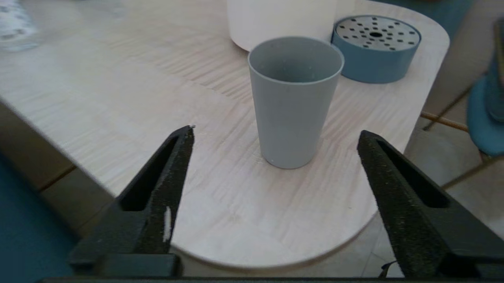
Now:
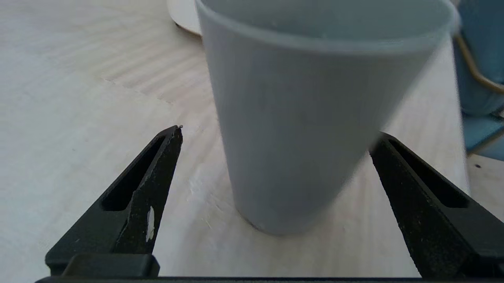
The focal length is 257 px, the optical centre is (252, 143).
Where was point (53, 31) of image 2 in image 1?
[154, 45]
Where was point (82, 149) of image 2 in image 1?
[180, 120]
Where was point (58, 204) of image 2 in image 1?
hidden
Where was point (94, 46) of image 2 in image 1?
[181, 57]
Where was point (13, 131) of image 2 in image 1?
[143, 108]
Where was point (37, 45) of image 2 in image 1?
[147, 55]
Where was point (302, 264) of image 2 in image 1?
[290, 182]
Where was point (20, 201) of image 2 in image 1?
[153, 142]
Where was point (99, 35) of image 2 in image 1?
[183, 49]
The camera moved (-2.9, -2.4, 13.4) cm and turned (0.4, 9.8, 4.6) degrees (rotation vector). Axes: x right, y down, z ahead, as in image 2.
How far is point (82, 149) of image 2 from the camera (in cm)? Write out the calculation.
In image 1: (180, 120)
Lens distortion: small
Without the rotation = (180, 120) rotated by (-0.4, -9.8, -4.6) degrees = (128, 128)
Disparity in x = 128 − 82 = 46 px
Pixels from centre = 128 − 252 = -124 px
Depth = (focal length × move right − pixels from centre × move ahead) / disparity = (257 × (-2.9) − (-124) × 13.4) / 46 = (-745.3 − (-1661.6)) / 46 = 916.3 / 46 = 19.9 cm
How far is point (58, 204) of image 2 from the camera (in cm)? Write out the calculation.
In image 1: hidden, so can't triangulate
Depth by eye ≈ 15.8 cm
